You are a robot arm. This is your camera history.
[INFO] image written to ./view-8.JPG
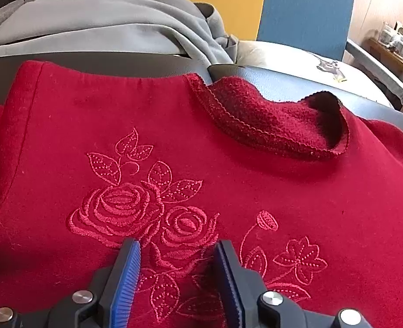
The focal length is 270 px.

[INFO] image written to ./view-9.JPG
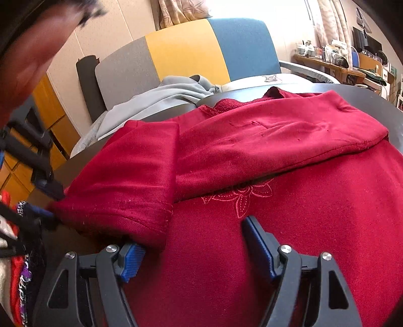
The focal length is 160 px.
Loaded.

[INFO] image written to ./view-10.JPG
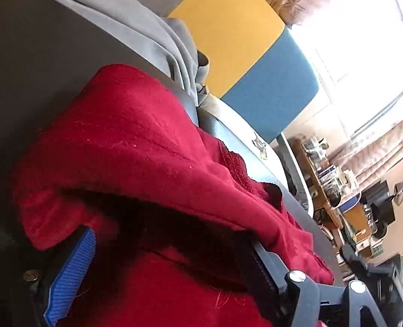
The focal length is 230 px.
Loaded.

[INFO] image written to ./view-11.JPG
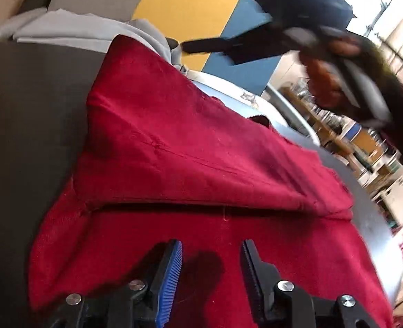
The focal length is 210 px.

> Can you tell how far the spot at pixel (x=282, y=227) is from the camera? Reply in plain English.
The z-distance from the camera to the spot at pixel (x=282, y=227) is 19.0 cm.
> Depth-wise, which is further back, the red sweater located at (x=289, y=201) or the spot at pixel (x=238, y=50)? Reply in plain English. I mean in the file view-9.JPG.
In terms of distance to the camera, between the red sweater located at (x=289, y=201) and the spot at pixel (x=238, y=50) the larger belongs to the spot at pixel (x=238, y=50).
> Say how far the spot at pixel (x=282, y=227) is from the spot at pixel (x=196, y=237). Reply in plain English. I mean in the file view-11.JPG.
Measured point to point, the spot at pixel (x=282, y=227) and the spot at pixel (x=196, y=237) are 9.5 cm apart.
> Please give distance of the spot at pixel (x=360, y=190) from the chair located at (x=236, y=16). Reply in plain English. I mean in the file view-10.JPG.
The Euclidean distance from the spot at pixel (x=360, y=190) to the chair located at (x=236, y=16) measures 159.7 cm.
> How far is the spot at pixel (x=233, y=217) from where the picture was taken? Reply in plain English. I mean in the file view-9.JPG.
The camera sees the spot at pixel (x=233, y=217) at a depth of 11.5 cm.
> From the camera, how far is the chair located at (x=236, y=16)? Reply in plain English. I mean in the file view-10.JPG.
From where the picture was taken, the chair located at (x=236, y=16) is about 76.2 cm away.
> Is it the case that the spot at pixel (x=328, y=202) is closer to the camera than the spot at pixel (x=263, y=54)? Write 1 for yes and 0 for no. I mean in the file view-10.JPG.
0
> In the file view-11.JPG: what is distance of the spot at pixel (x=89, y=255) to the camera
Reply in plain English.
Looking through the camera, the spot at pixel (x=89, y=255) is about 9.8 cm away.
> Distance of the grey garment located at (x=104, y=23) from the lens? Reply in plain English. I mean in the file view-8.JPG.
The grey garment located at (x=104, y=23) has a depth from the camera of 50.0 cm.
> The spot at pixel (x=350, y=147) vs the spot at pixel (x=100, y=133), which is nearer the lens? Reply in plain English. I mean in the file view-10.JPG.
Between the spot at pixel (x=350, y=147) and the spot at pixel (x=100, y=133), the lens is nearest to the spot at pixel (x=100, y=133).
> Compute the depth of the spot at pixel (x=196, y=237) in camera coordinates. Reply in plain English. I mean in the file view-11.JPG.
Looking through the camera, the spot at pixel (x=196, y=237) is about 14.2 cm away.
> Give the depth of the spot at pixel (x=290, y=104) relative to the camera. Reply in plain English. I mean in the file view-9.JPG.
The distance between the lens and the spot at pixel (x=290, y=104) is 17.8 cm.
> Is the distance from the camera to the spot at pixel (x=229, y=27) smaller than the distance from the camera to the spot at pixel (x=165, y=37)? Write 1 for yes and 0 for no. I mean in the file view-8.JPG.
0
